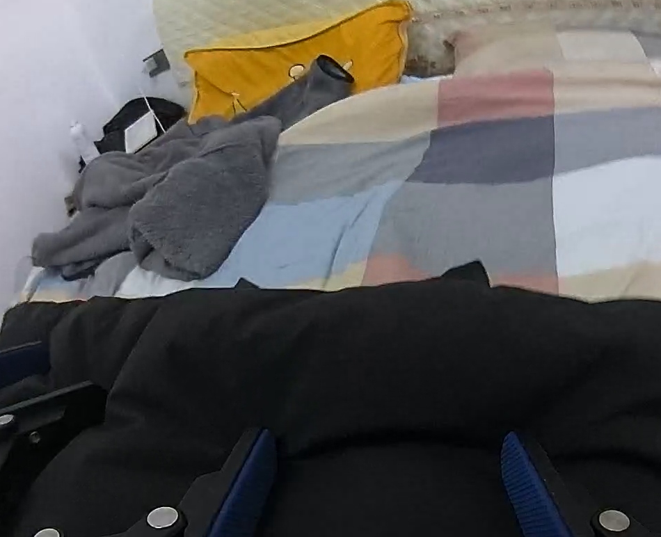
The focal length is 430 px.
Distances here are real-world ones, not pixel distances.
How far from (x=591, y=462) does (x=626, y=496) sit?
1.5 centimetres

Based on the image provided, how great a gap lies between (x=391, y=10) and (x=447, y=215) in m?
0.664

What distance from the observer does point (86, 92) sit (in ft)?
4.585

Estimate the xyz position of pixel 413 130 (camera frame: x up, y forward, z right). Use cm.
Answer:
(21.1, 61.5, 12.0)

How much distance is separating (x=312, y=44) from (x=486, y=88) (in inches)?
20.11

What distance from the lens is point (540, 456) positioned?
0.282 ft

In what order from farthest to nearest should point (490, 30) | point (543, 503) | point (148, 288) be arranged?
point (490, 30) > point (148, 288) > point (543, 503)

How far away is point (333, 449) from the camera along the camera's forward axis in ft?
0.377

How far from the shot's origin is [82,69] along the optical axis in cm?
136.2

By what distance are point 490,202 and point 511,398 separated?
367mm

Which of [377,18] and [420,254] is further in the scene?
[377,18]

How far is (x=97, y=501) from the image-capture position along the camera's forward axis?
0.106m

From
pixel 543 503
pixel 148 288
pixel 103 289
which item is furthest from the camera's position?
pixel 103 289

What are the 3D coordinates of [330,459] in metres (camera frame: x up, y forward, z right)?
(-0.055, 0.114, -0.001)

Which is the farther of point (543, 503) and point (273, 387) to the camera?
point (273, 387)

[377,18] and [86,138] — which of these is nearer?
[377,18]

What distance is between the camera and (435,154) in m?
0.549

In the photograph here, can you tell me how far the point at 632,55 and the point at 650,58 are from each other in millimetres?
36

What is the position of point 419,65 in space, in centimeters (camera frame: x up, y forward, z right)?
(51.7, 97.2, 20.5)

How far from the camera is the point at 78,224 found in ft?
2.394

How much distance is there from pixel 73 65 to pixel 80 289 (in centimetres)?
122.3

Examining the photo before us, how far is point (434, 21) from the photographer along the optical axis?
893 millimetres

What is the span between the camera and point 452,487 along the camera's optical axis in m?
0.097
